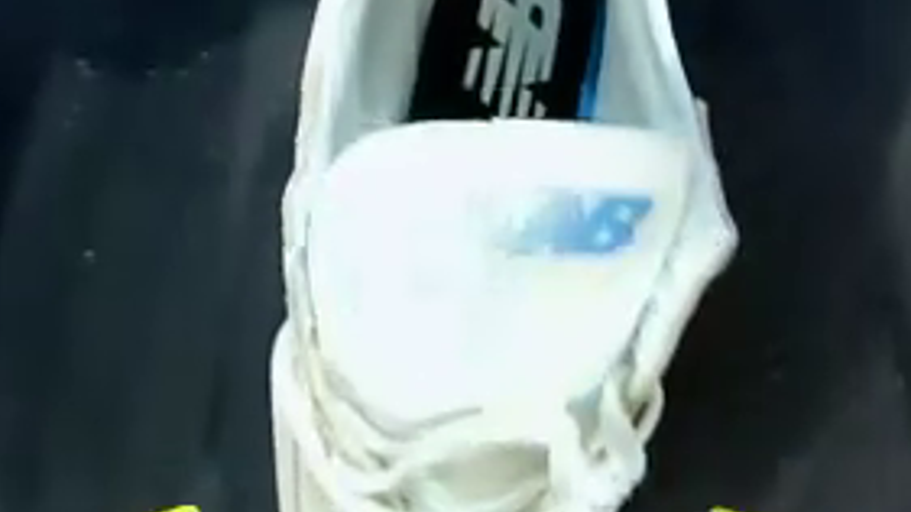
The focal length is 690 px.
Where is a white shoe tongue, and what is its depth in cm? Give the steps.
Location: (484, 254)
Opposite edges: (309, 272), (659, 272)
Size in pixels = 659 − 309 = 350 px
Actual size ≈ 6.9 cm
Distance = focal length × actual size / size in pixels = 690 × 6.9 / 350 = 13.6 cm
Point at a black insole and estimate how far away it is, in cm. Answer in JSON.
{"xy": [513, 21], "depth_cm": 19.3}
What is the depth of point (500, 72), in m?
0.20
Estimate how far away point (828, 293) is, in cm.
23.9
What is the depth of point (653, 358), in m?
0.13
